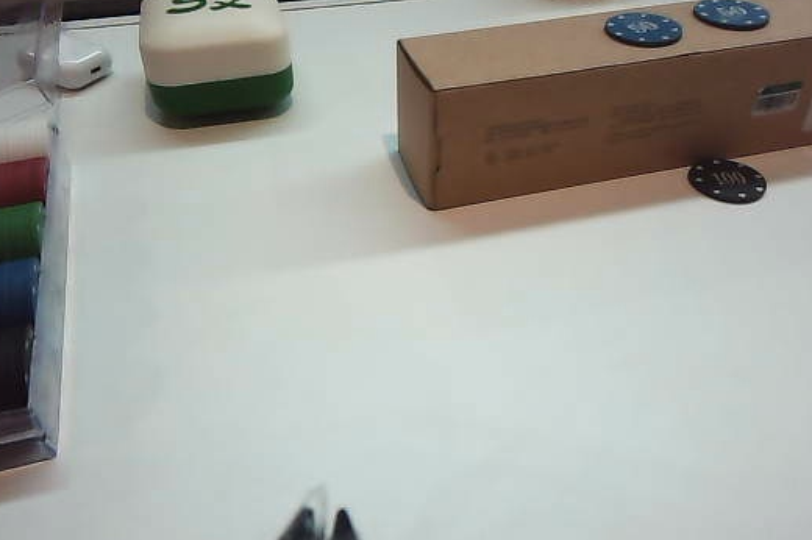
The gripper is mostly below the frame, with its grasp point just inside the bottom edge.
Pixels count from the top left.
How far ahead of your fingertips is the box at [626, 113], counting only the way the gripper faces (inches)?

Something like 11.3 in.

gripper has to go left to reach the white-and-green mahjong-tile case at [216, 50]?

yes

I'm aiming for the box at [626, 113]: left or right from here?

Looks like right.

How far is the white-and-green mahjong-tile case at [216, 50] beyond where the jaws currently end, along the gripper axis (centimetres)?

Approx. 34.8 cm.

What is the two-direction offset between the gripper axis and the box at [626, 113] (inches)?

You'd move 5.0 in right and 1.3 in down.

